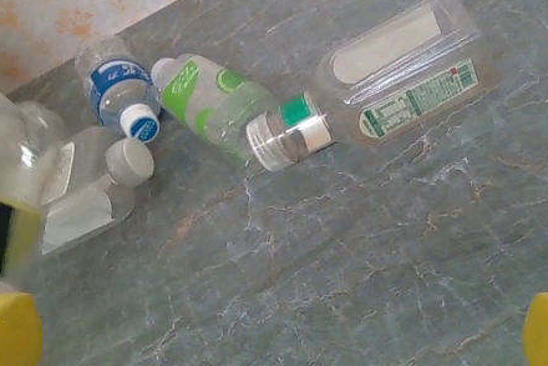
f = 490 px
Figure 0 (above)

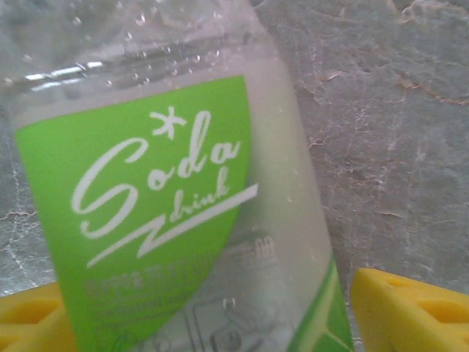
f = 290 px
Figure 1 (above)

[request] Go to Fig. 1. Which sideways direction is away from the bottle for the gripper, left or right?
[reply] Right.
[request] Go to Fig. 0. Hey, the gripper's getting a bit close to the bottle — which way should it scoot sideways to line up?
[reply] Left.
